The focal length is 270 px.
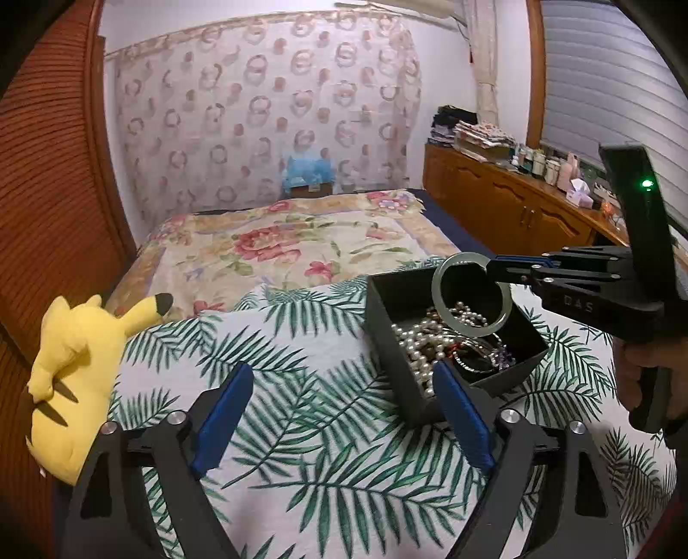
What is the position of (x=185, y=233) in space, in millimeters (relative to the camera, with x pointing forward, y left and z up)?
(1036, 723, 273)

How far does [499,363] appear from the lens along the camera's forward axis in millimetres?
192

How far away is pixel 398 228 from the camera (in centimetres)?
108.4

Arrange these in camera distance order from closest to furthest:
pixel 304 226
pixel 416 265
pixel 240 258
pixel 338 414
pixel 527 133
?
pixel 338 414
pixel 416 265
pixel 240 258
pixel 304 226
pixel 527 133

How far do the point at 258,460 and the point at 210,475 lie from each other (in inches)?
1.69

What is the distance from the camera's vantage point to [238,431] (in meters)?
0.180

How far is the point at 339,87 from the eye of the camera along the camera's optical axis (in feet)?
4.863

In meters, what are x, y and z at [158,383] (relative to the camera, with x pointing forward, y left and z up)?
(0.204, 0.183, -0.090)

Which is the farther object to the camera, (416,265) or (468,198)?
(468,198)

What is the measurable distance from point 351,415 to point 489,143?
171.6 cm

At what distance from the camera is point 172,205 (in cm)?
165.7

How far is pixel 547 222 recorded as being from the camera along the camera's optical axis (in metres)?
1.022

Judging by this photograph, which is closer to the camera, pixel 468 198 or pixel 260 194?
pixel 468 198

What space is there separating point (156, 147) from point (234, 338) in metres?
1.990

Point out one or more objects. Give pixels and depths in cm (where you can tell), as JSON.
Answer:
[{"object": "white pearl necklace", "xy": [413, 344]}, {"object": "palm-leaf cloth", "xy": [301, 379], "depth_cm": 22.1}, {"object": "floral bedspread", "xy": [280, 245], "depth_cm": 98.0}, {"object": "yellow Pikachu plush", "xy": [73, 374]}, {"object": "wooden dresser", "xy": [516, 207], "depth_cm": 120.7}, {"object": "slatted wooden wardrobe", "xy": [43, 194]}]

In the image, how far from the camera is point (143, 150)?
130.9cm

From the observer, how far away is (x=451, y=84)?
5.068 ft

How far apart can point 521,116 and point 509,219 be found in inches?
35.40
